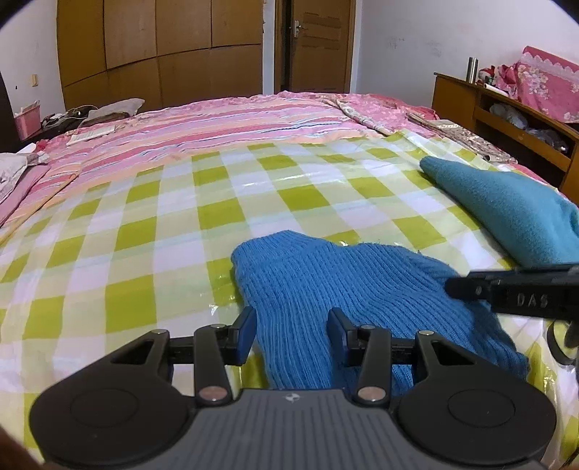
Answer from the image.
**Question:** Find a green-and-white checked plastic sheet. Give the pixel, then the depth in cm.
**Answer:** (163, 234), 29 centimetres

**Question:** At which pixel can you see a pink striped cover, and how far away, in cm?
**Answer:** (235, 122), 68 centimetres

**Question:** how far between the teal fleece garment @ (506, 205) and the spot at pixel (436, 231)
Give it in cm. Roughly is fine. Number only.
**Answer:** 11

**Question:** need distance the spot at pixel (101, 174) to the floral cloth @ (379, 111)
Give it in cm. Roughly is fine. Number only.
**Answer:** 94

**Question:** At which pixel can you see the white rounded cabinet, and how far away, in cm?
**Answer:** Not in this picture

